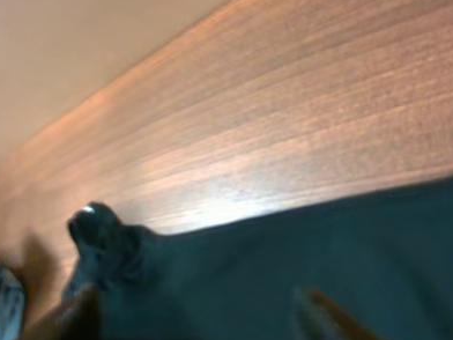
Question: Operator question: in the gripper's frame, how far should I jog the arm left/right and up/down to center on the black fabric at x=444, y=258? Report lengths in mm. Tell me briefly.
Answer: Move the gripper 133 mm right and 62 mm down.

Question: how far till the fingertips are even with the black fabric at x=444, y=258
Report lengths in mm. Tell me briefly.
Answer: Close to 96 mm.

